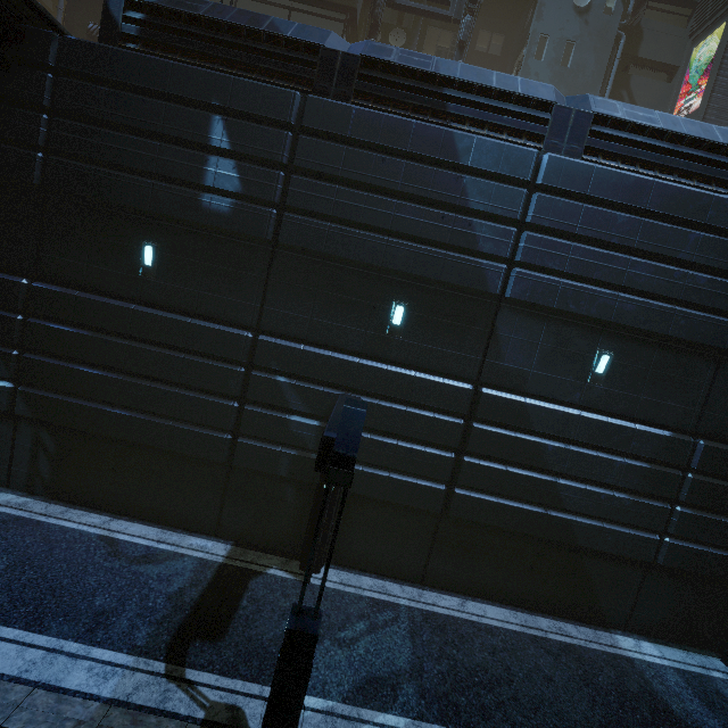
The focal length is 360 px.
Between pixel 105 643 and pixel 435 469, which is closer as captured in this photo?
pixel 105 643

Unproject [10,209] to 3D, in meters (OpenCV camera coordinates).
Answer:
(-9.13, -3.98, 9.41)

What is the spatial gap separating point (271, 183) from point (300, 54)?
3379 millimetres

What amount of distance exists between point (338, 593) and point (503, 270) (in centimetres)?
925

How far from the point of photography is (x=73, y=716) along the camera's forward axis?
5.59m

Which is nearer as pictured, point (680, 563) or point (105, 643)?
point (105, 643)

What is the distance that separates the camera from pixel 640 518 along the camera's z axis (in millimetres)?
9820

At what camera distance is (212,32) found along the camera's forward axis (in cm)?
910

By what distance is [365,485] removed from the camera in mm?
9852

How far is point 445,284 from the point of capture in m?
9.30

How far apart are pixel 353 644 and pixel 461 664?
8.12 ft

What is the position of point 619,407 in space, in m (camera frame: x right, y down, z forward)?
(6.81, 1.17, 9.71)

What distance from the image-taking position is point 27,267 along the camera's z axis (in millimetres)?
9562

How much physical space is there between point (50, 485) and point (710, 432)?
18.1m

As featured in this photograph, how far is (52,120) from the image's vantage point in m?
8.94

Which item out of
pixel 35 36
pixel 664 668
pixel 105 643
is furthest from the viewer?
pixel 664 668

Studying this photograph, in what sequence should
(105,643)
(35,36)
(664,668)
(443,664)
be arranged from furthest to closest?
(664,668) > (35,36) > (443,664) > (105,643)

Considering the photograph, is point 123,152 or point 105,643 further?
point 123,152

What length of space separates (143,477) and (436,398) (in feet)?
27.5

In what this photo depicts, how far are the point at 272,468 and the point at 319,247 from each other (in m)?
5.95

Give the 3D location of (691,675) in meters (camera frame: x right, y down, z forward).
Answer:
(8.48, 8.07, 9.44)

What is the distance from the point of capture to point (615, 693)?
8344mm

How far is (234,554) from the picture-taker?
9.86 metres
